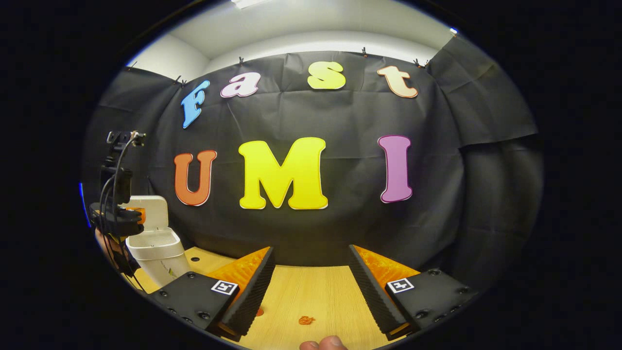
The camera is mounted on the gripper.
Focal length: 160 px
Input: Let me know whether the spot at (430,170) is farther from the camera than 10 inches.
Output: Yes
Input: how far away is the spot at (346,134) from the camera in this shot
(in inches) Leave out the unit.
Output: 23.2
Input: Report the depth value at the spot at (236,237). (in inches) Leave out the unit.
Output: 23.7
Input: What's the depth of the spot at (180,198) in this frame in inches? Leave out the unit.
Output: 23.8
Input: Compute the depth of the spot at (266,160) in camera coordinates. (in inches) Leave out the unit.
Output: 23.4
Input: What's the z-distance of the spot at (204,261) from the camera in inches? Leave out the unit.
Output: 21.2
